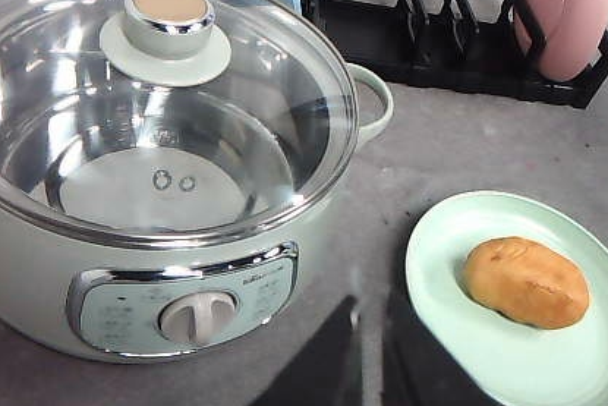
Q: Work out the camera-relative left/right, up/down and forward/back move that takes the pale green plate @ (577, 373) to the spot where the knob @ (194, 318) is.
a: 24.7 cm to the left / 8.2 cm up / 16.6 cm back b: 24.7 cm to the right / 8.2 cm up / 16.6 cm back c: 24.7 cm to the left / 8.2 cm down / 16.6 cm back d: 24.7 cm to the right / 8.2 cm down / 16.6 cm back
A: a: 24.7 cm to the left / 8.2 cm up / 16.6 cm back
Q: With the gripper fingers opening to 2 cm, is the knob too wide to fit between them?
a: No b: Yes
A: b: Yes
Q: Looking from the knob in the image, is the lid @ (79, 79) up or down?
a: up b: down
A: a: up
